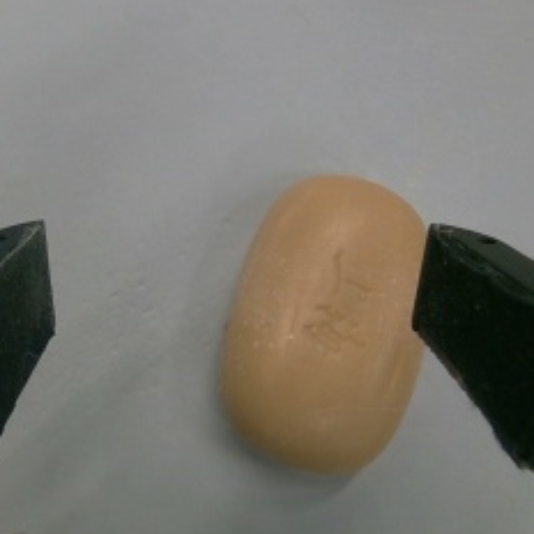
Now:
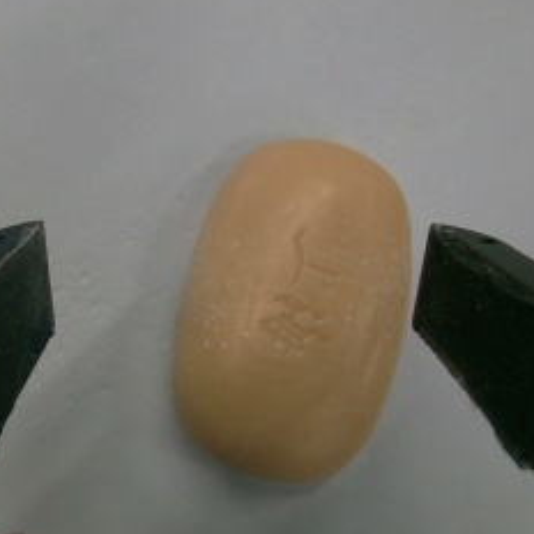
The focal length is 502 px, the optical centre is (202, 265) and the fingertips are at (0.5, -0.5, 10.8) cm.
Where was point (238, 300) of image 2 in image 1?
[284, 307]
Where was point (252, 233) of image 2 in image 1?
[297, 251]
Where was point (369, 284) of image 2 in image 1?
[397, 300]
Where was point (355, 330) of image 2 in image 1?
[384, 338]
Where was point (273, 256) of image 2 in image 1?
[315, 272]
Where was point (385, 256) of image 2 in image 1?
[411, 277]
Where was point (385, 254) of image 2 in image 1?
[411, 275]
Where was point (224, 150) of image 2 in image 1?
[267, 181]
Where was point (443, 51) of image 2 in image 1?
[459, 109]
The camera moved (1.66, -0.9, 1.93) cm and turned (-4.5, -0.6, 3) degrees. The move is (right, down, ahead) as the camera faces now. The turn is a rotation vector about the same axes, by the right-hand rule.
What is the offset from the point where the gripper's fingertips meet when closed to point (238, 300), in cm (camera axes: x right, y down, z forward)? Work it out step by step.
Same point in image 1: (284, 307)
Lens distortion: small
With the camera's turn undone = (284, 307) rotated by (4.5, 0.6, -3) degrees = (290, 263)
Disparity in x = 290 - 238 = 52 px
Pixels from centre = 290 - 202 = 88 px
Depth = (focal length × move right - pixels from centre × move ahead) / disparity = (502 × 1.66 - 88 × 1.93) / 52 = (833.32 - 169.84) / 52 = 663.48 / 52 = 12.8 cm
Right of the camera = (x - centre x) × depth / focal length = (238 - 202) × 12.8 / 502 = 0.9 cm
Down from the camera = (y - centre y) × depth / focal length = (300 - 265) × 12.8 / 502 = 0.9 cm
Offset = (right, down, depth) - fingertips = (0.9, 0.9, 12.8) - (0.5, -0.5, 10.8) = (0.4, 1.4, 2.0) cm
Would the fingertips close on that exact spot? no
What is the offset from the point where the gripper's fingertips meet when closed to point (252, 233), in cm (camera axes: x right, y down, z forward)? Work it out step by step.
Same point in image 1: (297, 251)
Lens distortion: small
With the camera's turn undone = (297, 251) rotated by (4.5, 0.6, -3) degrees = (301, 206)
Disparity in x = 301 - 252 = 49 px
Pixels from centre = 301 - 202 = 99 px
Depth = (focal length × move right - pixels from centre × move ahead) / disparity = (502 × 1.66 - 99 × 1.93) / 49 = (833.32 - 191.07) / 49 = 642.25 / 49 = 13.1 cm
Right of the camera = (x - centre x) × depth / focal length = (252 - 202) × 13.1 / 502 = 1.3 cm
Down from the camera = (y - centre y) × depth / focal length = (233 - 265) × 13.1 / 502 = -0.8 cm
Offset = (right, down, depth) - fingertips = (1.3, -0.8, 13.1) - (0.5, -0.5, 10.8) = (0.8, -0.3, 2.3) cm
Would the fingertips close on that exact spot? no
